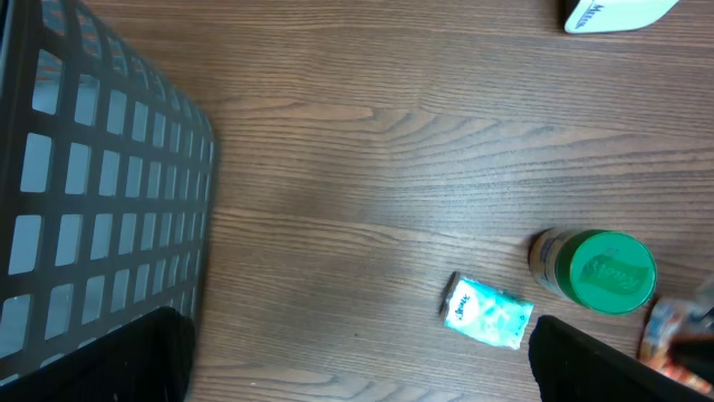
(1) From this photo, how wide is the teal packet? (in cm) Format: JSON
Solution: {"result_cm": 5.0}
